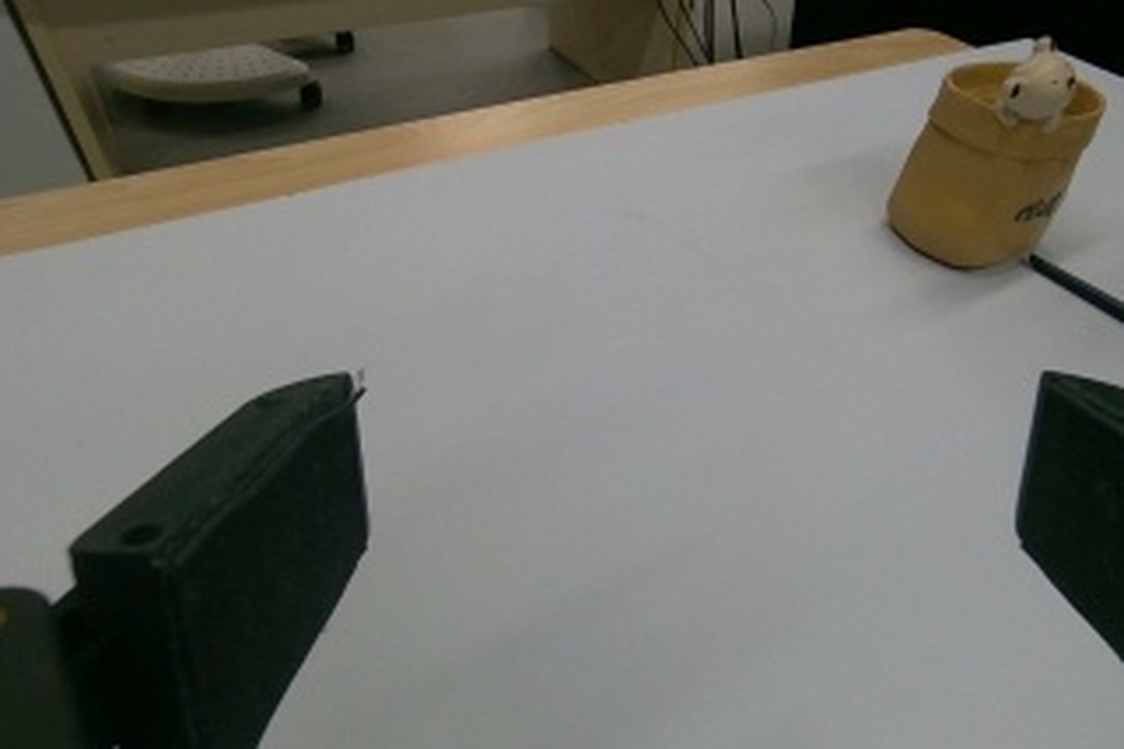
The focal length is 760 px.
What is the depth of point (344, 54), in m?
2.028
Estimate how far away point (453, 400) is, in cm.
28.7
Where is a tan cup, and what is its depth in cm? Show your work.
Pixel: (985, 173)
Opposite edges: (924, 130), (1063, 196)
Span in the image = sqrt((1063 - 924)^2 + (196 - 130)^2) = 154 px
Physical span: about 7.2 cm
Depth = focal length * physical span / span in the image = 760 * 7.2 / 154 = 35.5 cm
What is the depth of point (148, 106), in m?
1.755
